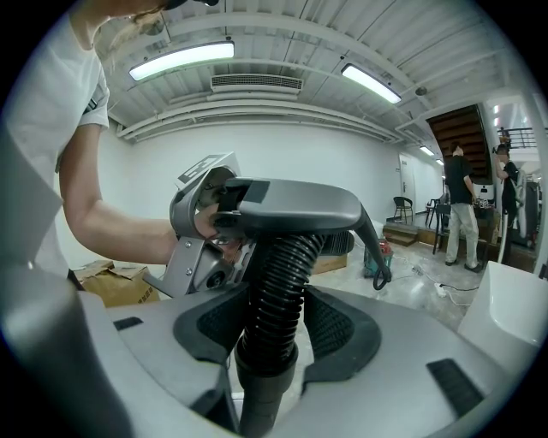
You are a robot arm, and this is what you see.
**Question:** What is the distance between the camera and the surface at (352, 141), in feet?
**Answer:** Close to 8 ft.

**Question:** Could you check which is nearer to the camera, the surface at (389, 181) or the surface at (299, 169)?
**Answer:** The nearer one is the surface at (299, 169).

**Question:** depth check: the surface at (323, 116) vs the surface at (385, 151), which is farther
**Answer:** The surface at (385, 151) is further.

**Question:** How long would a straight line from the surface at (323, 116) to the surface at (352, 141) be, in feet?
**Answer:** About 3 ft, straight-line.

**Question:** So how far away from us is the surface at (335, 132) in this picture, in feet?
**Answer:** It's 8 ft away.

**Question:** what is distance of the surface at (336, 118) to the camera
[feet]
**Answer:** That's 7 ft.

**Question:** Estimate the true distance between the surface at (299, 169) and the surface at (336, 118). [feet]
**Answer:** That's roughly 4 ft.

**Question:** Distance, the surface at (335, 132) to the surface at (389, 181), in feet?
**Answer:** Just about 7 ft.

